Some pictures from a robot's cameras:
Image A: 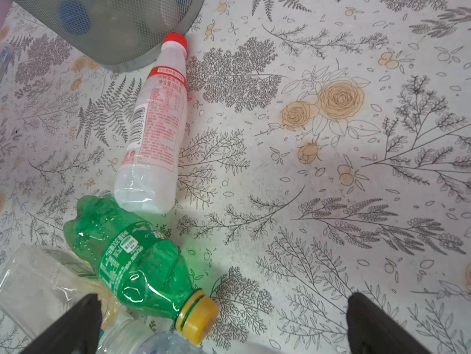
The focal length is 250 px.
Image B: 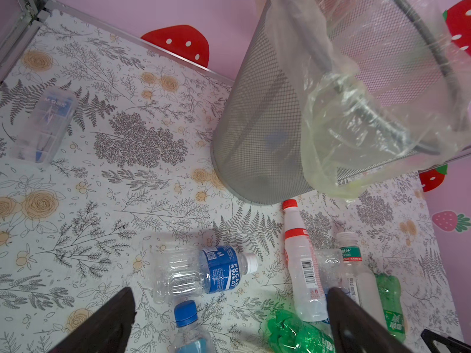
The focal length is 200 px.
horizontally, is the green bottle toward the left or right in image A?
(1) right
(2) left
2
